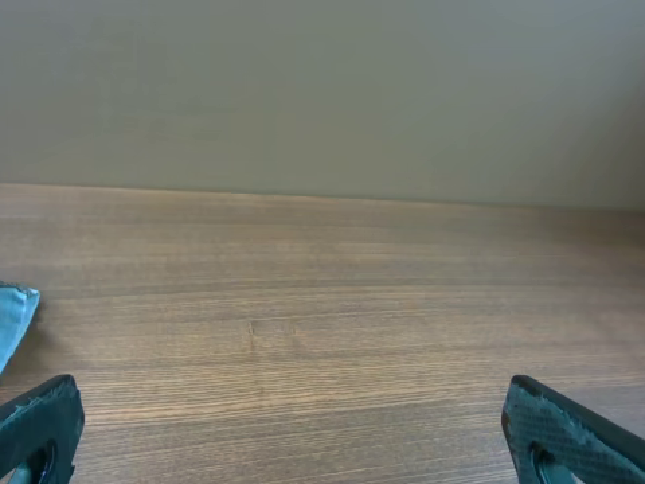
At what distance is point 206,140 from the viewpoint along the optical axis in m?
0.569

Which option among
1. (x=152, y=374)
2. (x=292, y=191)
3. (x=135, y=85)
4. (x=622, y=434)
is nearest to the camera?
(x=622, y=434)

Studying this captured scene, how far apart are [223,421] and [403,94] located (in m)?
0.486

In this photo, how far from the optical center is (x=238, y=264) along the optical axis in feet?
1.504

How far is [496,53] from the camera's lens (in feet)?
1.992

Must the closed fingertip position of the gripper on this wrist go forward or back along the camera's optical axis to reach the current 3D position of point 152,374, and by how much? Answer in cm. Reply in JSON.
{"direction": "forward", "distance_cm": 21.7}

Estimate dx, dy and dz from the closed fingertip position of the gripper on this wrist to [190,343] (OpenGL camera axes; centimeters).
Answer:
(-10.0, -4.8, -25.1)

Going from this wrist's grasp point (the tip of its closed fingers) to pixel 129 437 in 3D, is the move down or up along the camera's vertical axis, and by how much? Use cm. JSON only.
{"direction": "down", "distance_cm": 8.9}

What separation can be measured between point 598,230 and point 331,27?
54.1 cm

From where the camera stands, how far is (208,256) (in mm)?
461

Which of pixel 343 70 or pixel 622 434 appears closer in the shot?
pixel 622 434

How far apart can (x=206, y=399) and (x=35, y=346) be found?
138 millimetres

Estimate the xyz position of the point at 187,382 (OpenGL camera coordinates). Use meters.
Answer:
(-0.099, -0.102, -0.311)

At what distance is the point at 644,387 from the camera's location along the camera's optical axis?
1.319 ft

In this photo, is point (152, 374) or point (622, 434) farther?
point (152, 374)

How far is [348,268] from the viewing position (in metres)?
0.490

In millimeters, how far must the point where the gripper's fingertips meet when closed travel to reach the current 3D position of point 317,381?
253

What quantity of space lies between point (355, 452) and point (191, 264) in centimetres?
24.9

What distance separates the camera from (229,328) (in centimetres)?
37.0

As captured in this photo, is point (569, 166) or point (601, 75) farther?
point (569, 166)

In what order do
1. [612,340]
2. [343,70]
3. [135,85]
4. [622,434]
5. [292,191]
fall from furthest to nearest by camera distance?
[292,191]
[343,70]
[135,85]
[612,340]
[622,434]

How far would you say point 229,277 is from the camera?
1.422 ft

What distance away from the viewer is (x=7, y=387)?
10.94 inches

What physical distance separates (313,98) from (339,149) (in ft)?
0.276

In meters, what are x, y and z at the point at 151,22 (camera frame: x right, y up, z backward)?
(-0.194, 0.248, -0.479)

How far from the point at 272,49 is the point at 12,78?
0.300 m

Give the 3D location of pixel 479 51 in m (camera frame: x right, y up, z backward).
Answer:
(0.211, 0.257, -0.601)
